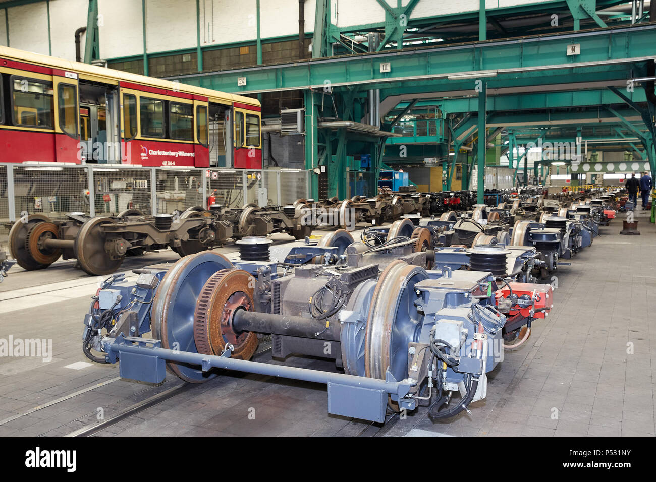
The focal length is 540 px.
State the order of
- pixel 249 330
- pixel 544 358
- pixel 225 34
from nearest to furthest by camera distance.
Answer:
1. pixel 249 330
2. pixel 544 358
3. pixel 225 34

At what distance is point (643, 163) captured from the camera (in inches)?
2368

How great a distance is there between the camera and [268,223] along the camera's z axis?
13.4 metres

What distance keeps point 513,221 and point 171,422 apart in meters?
10.3

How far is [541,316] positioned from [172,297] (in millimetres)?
3054

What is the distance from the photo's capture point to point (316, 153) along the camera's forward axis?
63.9 feet

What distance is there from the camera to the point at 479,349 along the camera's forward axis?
310 cm

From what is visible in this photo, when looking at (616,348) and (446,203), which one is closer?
(616,348)

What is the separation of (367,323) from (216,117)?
45.1 feet

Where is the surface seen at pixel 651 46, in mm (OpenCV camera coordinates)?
(8632, -5187, 14508)

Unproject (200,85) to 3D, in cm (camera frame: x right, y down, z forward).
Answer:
(-472, -574, 2006)

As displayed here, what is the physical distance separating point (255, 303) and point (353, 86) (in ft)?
53.2

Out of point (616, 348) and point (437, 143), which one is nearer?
point (616, 348)

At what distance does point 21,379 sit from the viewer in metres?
4.52

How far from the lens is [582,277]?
938 centimetres

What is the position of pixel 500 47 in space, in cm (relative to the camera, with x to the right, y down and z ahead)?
(503, -565, 1588)

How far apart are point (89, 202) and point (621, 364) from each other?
32.7 ft

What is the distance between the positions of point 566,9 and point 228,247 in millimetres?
13729

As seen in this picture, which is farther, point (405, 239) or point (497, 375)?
point (405, 239)

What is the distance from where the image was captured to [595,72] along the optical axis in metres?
18.0

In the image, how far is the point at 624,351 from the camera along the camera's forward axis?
521cm

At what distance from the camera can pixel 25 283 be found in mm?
8812

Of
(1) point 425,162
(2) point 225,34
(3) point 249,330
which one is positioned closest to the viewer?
(3) point 249,330
